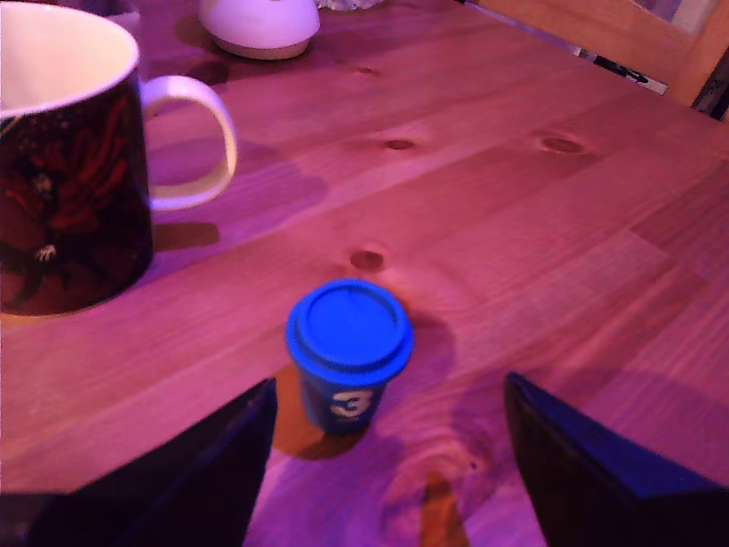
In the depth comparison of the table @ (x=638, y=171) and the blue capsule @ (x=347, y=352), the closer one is the blue capsule.
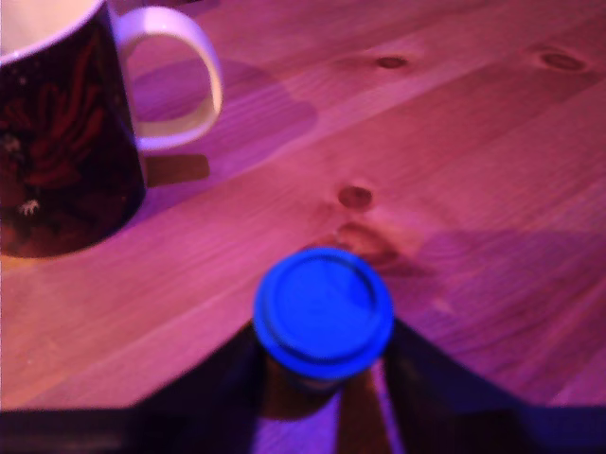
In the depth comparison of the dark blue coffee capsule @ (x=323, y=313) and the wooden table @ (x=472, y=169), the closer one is the dark blue coffee capsule.
